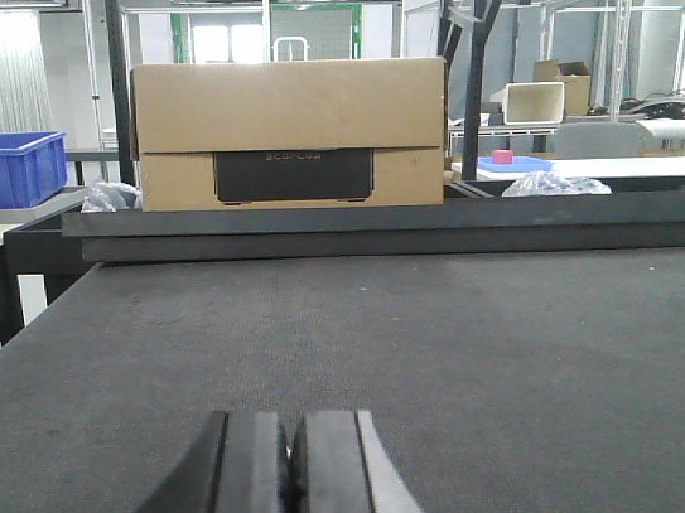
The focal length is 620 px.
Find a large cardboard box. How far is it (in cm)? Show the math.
Pixel: (295, 132)
Edges: (136, 138), (442, 131)
Apparent size = √((442 − 136)² + (138 − 131)²) = 306 px
Actual size ≈ 48.4 cm
Depth = focal length × actual size ÷ apparent size = 620 × 48.4 ÷ 306 = 98.1 cm
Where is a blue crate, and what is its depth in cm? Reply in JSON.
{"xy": [18, 169], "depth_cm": 162.7}
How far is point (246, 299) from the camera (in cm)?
77.1
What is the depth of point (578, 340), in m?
0.607
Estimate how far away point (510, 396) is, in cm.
50.8
